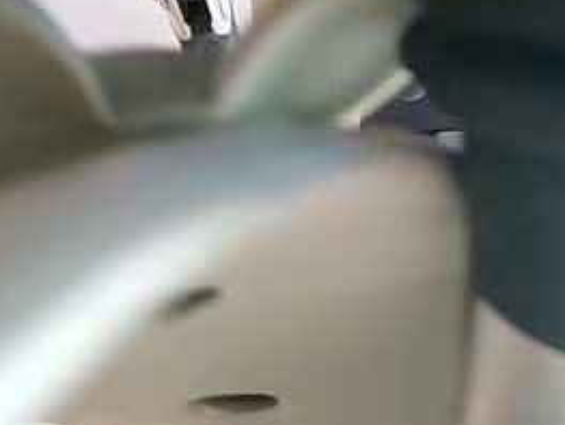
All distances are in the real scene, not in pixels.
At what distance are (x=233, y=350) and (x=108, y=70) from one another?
3.0 cm

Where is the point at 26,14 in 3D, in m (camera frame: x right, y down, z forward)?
(-0.021, -0.016, 0.055)

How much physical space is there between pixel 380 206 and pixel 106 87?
0.03 meters

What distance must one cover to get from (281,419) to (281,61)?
0.04 meters

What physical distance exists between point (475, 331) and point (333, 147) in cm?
2.1

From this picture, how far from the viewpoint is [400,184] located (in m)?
0.06

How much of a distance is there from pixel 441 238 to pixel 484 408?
0.02m

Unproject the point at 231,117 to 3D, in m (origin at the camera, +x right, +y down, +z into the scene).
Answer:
(-0.005, -0.009, 0.062)

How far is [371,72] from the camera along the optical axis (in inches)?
2.51

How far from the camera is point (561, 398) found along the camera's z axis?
0.172 feet

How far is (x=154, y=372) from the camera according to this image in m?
0.07

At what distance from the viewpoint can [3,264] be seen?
0.170 ft

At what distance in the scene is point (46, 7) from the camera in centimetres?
15.3

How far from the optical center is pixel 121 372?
0.07 metres

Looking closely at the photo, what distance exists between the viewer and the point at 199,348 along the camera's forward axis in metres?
0.07

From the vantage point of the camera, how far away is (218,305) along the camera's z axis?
0.06 metres

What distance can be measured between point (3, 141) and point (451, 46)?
1.52 inches

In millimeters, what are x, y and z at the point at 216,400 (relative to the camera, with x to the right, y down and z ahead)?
(-7, 21, 73)
